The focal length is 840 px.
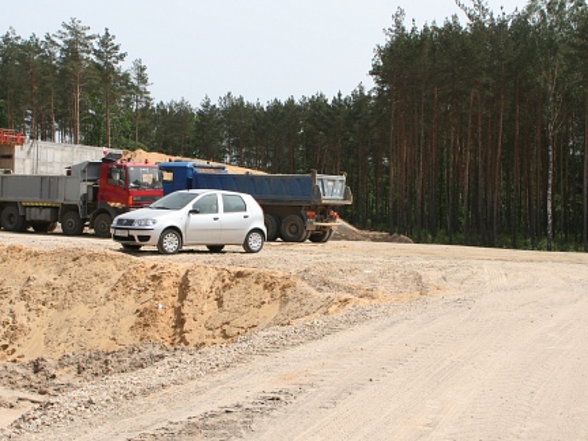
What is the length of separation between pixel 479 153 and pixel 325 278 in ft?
102

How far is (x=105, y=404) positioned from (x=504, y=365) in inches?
166

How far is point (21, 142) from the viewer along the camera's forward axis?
5661cm

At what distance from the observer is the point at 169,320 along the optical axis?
53.2 feet

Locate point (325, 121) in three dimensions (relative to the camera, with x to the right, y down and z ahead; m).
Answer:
(2.83, -8.74, 74.05)

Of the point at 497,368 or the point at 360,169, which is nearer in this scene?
the point at 497,368

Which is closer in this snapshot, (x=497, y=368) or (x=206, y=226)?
(x=497, y=368)

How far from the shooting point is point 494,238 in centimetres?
4399

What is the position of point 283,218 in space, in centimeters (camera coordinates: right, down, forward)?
(-37, -7, 3023)

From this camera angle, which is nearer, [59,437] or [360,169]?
[59,437]

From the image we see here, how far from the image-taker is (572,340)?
1046cm

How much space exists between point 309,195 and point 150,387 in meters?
21.2

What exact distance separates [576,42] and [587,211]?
931cm

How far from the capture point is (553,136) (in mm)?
44115

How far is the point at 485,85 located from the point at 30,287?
3379 centimetres

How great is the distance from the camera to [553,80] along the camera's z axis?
42.3m

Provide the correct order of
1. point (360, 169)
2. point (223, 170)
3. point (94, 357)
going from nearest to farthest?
1. point (94, 357)
2. point (223, 170)
3. point (360, 169)

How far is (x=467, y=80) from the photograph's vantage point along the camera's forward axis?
45.8m

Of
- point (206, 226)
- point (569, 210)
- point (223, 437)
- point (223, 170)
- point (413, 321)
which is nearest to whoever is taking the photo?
point (223, 437)

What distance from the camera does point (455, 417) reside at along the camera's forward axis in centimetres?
706

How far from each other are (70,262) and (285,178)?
12708 mm

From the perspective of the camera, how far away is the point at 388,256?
23.8 m

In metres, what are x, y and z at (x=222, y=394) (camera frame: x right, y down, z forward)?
(-0.70, 1.69, 8.15)
